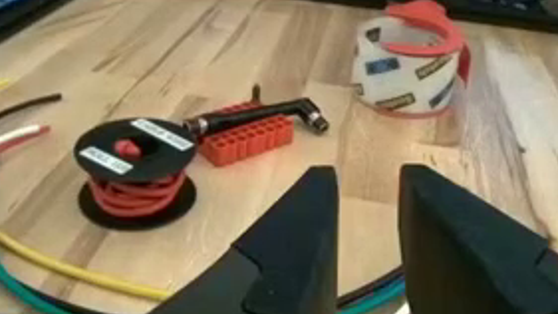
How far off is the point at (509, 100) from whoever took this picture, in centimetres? 53.8 cm
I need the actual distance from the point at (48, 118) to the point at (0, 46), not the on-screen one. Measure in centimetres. 14.4 cm
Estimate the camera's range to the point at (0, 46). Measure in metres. 0.556 m
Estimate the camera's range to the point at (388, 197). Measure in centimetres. 40.3 cm
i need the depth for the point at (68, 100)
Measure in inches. 19.0 in
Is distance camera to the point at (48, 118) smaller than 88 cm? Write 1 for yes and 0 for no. 1
